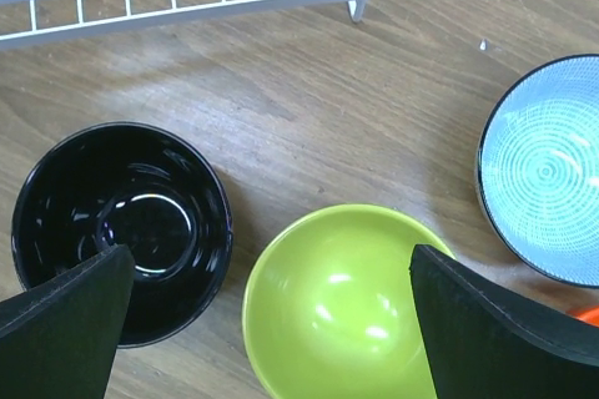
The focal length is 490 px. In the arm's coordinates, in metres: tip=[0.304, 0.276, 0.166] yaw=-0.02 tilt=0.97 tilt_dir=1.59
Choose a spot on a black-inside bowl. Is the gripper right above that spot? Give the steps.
Black-inside bowl: at (120, 183)
Going straight down, the gripper lands at: (288, 252)
Offset right in the image ~ -0.101 m
Offset up in the image ~ 0.040 m
Image right, in the arm's axes = (cos(yaw), sin(yaw)) = (cos(-0.02), sin(-0.02)) = (1.000, -0.020)
Image up, in the arm's axes = (-sin(yaw), cos(yaw)) = (0.020, 1.000)
Move = offset right * image right + offset up * image up = -0.101 * (1.000, -0.020) + 0.040 * (0.020, 1.000) = (-0.100, 0.042) m
Target = tip + move = (0.304, 0.276) + (-0.100, 0.042) = (0.204, 0.318) m
Distance to move = sqrt((-0.100)**2 + 0.042**2) = 0.108 m
Lined up (within 0.02 m)? 0.108 >= 0.02, so no
